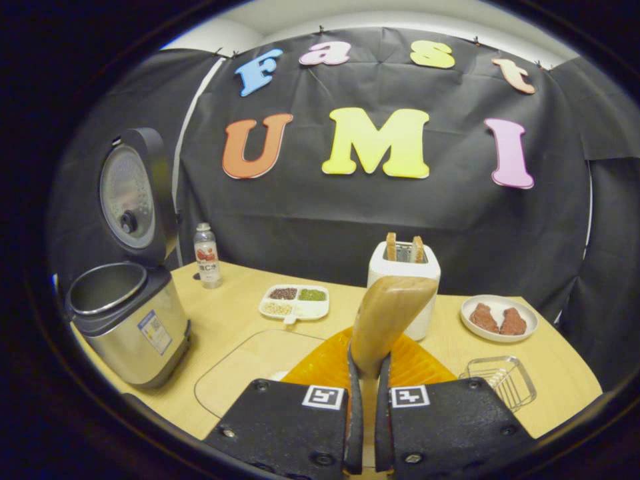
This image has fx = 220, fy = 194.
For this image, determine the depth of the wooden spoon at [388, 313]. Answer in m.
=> approximately 0.086 m
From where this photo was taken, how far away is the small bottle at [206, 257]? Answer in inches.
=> approximately 20.7 in
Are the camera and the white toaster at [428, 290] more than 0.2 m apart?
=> no
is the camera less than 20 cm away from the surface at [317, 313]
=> no
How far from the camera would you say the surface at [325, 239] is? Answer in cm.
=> approximately 71.8 cm
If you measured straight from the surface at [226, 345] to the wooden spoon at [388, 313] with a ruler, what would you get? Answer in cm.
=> approximately 36.1 cm
